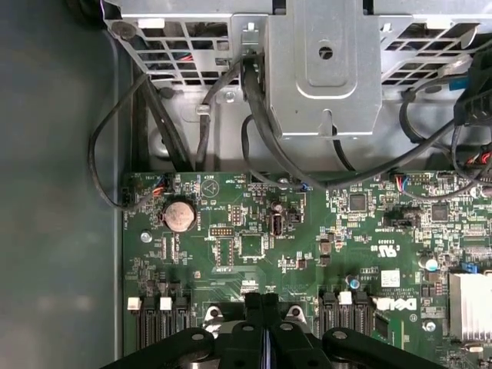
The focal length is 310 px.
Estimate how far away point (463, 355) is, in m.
0.209
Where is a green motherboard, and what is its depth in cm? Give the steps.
Location: (315, 247)
Edges: (123, 264), (486, 274)
Size in pixels = √((486 - 123)² + (274 - 264)²) = 363 px
Actual size ≈ 24.8 cm
Distance = focal length × actual size / size in pixels = 310 × 24.8 / 363 = 21.2 cm
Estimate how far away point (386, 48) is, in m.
0.164
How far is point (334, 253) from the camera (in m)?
0.211
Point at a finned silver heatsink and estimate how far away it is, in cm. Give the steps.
Location: (470, 296)
Edges: (470, 274), (470, 340)
Size in pixels = 340 - 274 = 66 px
Actual size ≈ 4.4 cm
Distance = focal length × actual size / size in pixels = 310 × 4.4 / 66 = 20.7 cm
